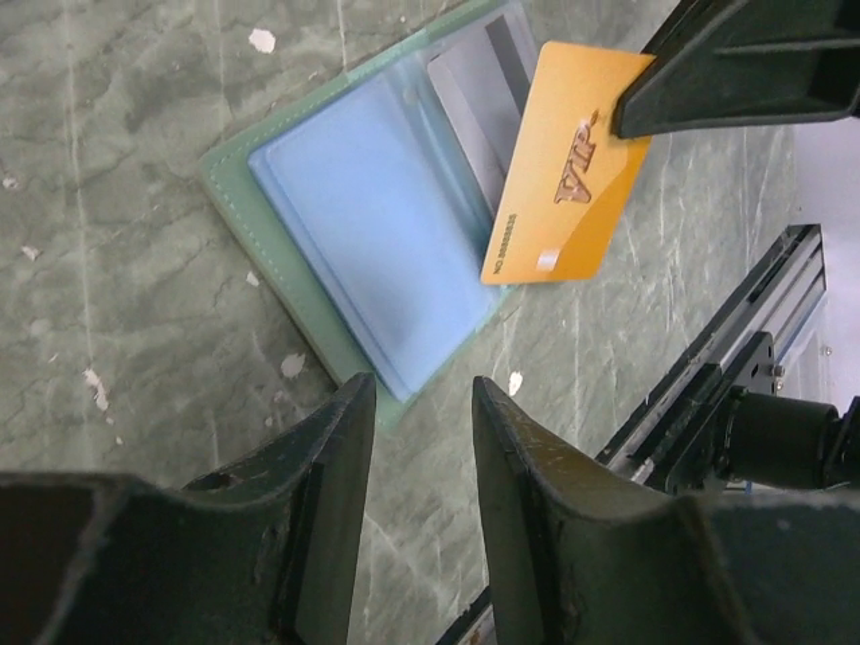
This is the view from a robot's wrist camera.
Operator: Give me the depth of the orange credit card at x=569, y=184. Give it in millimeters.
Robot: around 186 mm
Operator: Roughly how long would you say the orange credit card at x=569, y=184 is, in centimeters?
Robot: around 8.4 cm
